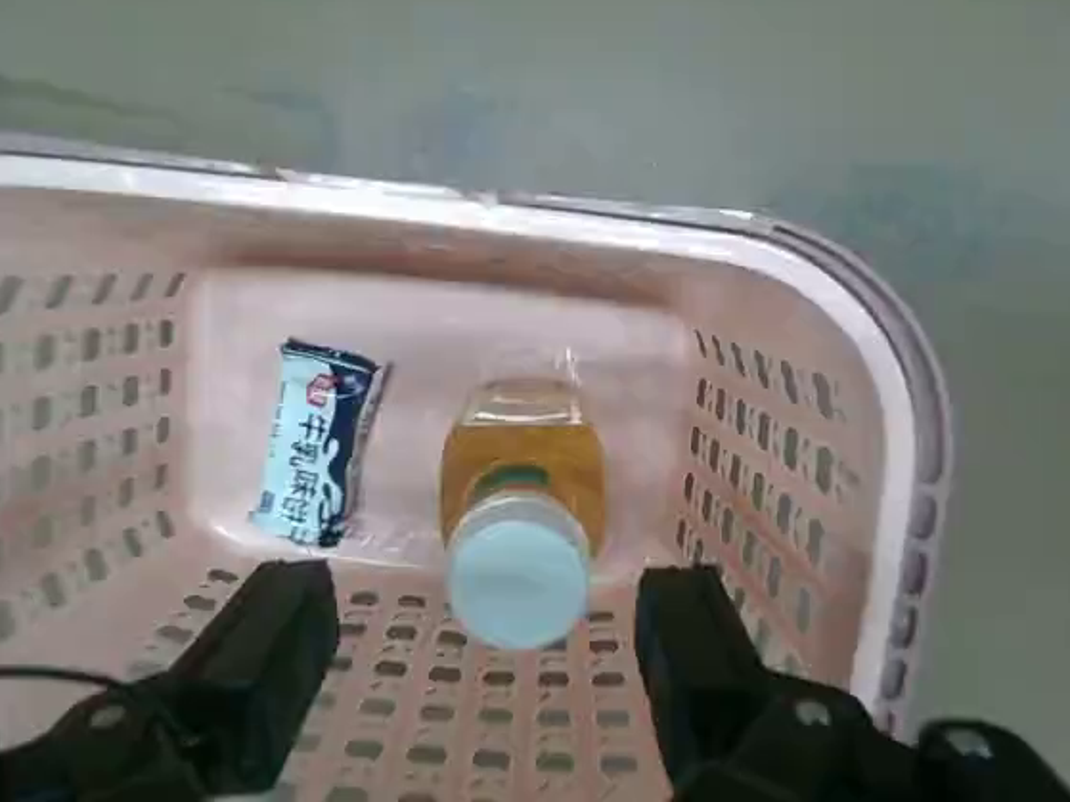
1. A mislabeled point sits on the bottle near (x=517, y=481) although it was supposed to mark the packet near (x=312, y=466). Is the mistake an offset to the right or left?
right
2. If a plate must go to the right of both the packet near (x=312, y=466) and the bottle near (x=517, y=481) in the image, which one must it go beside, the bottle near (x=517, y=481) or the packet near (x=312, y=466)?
the bottle
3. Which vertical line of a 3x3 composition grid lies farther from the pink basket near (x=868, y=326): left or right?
left
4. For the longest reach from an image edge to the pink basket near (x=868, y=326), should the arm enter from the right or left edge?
left
